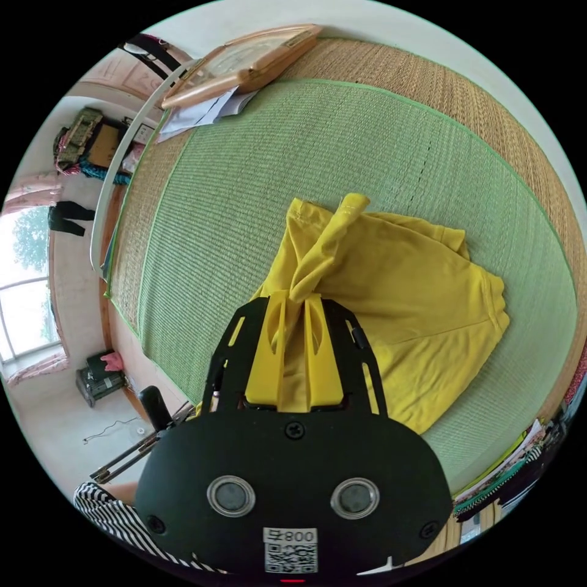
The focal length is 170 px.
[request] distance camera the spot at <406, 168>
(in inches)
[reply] 6.4 in
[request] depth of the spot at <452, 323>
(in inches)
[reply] 6.3 in
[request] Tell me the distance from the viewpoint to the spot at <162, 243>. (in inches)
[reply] 12.4 in
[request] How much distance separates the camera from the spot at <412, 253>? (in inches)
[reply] 6.6 in
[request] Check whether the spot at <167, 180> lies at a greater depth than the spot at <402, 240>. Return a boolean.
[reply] true
